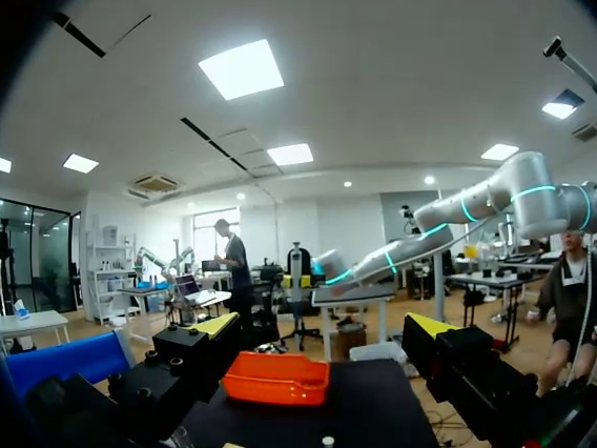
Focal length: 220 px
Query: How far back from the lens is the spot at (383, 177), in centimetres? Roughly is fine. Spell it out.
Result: Four hundred seventeen centimetres.
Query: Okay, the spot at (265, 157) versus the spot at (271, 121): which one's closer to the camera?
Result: The spot at (271, 121).
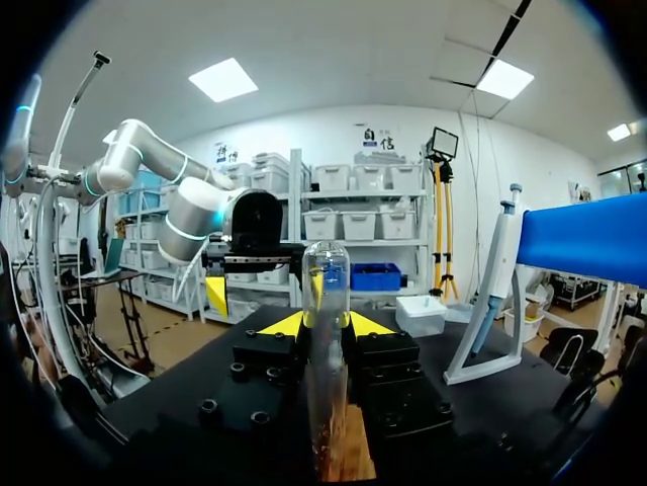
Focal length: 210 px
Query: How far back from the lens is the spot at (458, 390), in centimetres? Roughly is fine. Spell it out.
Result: Twenty-two centimetres.
